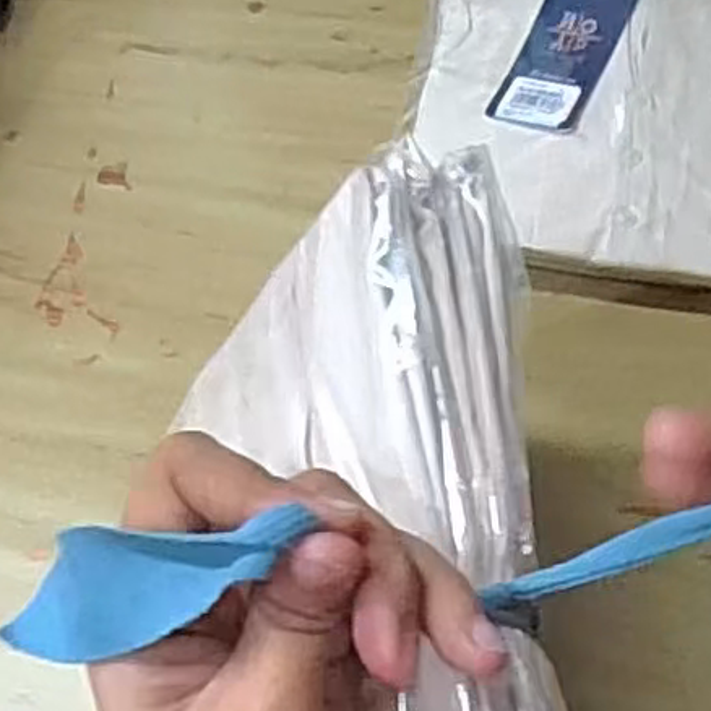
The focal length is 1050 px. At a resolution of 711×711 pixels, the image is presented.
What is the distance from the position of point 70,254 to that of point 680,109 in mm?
305

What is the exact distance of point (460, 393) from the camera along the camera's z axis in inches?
10.24

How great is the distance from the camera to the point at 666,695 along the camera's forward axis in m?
0.393

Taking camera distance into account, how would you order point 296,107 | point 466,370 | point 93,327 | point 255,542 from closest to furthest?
point 255,542 < point 466,370 < point 93,327 < point 296,107

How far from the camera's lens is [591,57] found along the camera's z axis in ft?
1.686

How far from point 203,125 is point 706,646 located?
35.5cm

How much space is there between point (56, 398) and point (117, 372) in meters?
0.029

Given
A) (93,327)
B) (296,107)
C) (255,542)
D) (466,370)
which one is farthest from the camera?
(296,107)

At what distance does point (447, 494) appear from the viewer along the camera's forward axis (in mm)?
245

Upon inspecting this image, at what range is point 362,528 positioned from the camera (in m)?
0.206

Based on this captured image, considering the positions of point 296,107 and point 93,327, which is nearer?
point 93,327

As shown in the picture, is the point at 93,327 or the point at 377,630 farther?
the point at 93,327

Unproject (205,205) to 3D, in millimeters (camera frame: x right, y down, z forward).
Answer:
(-76, -76, 532)

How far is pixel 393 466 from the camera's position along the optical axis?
248 mm

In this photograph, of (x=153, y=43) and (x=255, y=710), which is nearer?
(x=255, y=710)

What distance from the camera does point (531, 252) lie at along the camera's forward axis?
0.457 metres

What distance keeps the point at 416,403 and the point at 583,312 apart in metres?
0.255

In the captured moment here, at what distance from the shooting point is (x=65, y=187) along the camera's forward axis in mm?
542

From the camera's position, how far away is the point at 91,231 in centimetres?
52.9

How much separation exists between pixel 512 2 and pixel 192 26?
18.3cm

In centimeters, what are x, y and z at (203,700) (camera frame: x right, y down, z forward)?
(-2.9, 6.5, 20.5)

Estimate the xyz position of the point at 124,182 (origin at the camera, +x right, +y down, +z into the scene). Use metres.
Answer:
(-0.119, -0.089, 0.545)

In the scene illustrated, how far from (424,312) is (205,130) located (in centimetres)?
32.3
